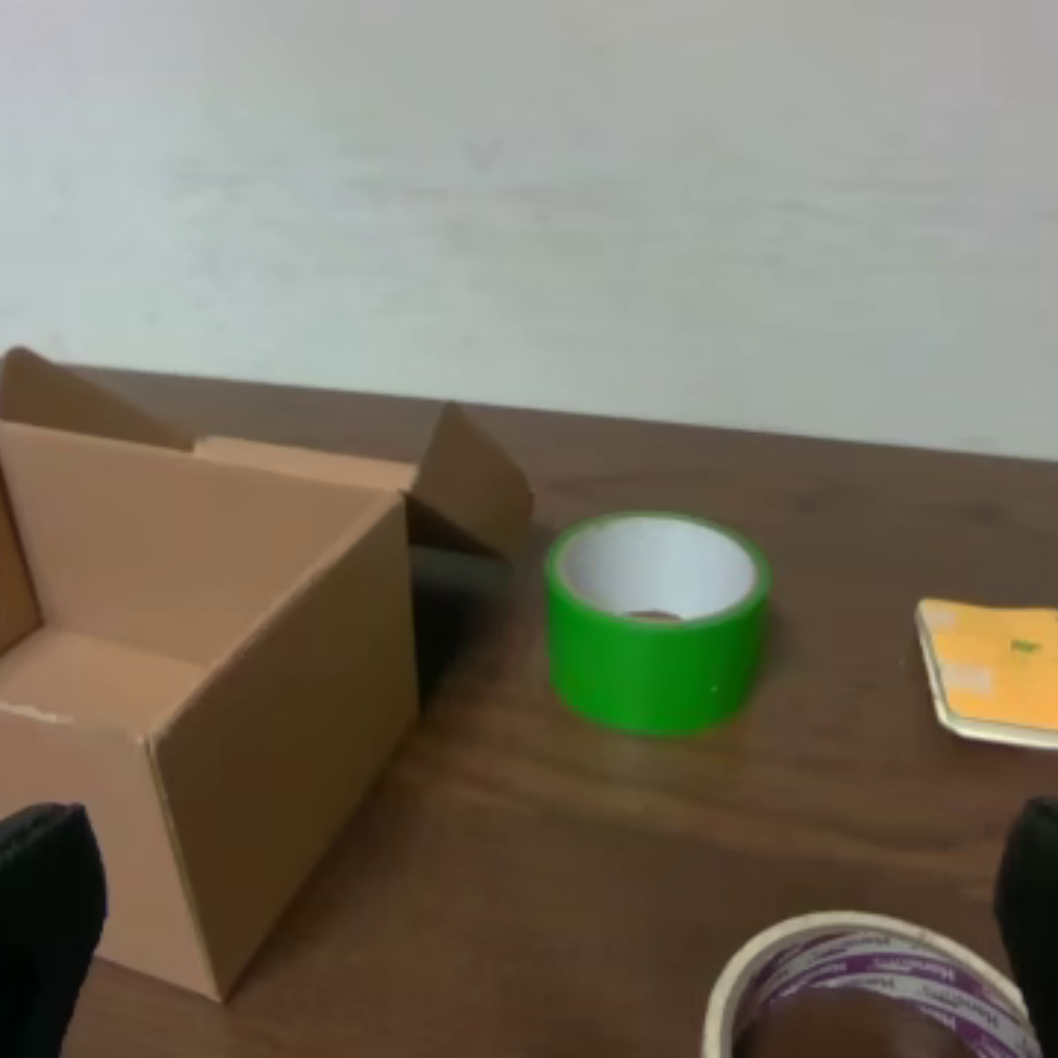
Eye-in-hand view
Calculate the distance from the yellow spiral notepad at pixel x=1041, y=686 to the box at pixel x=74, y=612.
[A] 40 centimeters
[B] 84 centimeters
[A]
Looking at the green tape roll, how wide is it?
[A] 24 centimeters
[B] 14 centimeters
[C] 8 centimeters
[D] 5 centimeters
[C]
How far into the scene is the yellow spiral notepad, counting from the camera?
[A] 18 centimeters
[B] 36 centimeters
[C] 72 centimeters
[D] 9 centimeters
[B]
